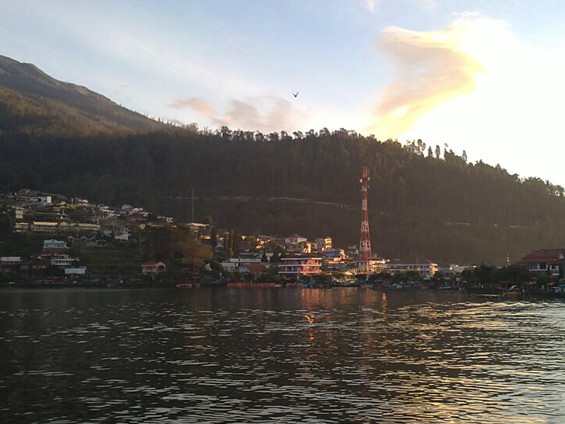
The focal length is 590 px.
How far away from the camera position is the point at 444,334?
46.0 m

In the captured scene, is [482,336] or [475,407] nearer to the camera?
[475,407]

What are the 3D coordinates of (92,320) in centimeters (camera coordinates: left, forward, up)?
(1794, 5579, -1034)

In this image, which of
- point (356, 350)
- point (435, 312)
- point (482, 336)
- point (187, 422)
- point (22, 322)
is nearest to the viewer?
point (187, 422)

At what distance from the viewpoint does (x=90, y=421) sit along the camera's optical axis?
19245 mm

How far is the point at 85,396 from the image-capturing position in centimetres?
2311

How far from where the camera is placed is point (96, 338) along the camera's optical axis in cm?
4221

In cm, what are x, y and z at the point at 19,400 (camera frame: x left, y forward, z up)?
(997, 2220, -716)

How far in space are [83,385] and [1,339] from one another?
64.3 ft

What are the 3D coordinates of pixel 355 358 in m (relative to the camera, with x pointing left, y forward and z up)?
(-4.11, 33.08, -8.30)

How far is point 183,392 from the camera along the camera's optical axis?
78.4 ft

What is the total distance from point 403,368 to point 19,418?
59.7ft

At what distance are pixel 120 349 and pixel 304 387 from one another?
16.5 m

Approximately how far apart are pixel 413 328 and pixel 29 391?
112 ft

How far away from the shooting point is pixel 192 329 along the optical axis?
49.3m

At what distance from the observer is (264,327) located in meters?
51.5

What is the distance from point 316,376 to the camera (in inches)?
1082

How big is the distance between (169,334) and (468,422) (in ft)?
98.4

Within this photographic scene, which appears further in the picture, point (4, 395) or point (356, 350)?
point (356, 350)

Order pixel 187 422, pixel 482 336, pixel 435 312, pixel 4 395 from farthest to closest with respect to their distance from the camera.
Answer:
pixel 435 312 > pixel 482 336 > pixel 4 395 > pixel 187 422

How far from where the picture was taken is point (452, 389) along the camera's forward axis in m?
24.5

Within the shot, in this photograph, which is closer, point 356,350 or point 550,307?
point 356,350

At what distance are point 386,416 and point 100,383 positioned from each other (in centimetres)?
1298
